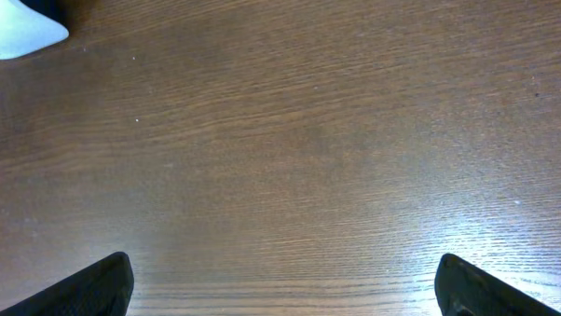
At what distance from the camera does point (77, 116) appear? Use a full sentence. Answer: Along the camera's viewing axis, point (77, 116) is 0.283 m out.
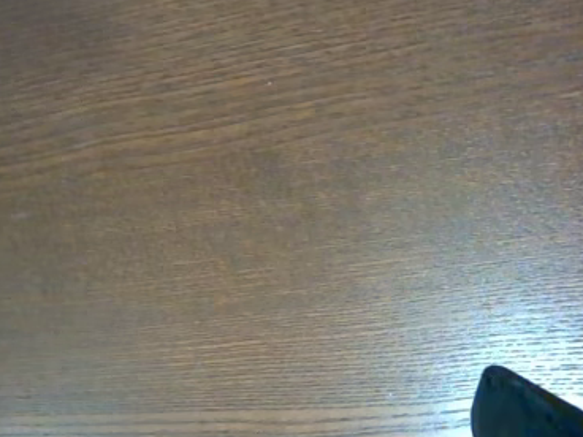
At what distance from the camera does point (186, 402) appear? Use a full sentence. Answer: Along the camera's viewing axis, point (186, 402) is 0.277 m out.
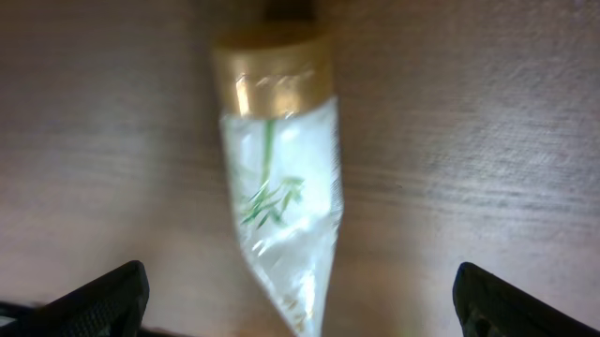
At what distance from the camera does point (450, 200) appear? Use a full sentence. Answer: Along the camera's viewing axis, point (450, 200) is 0.184 m out.
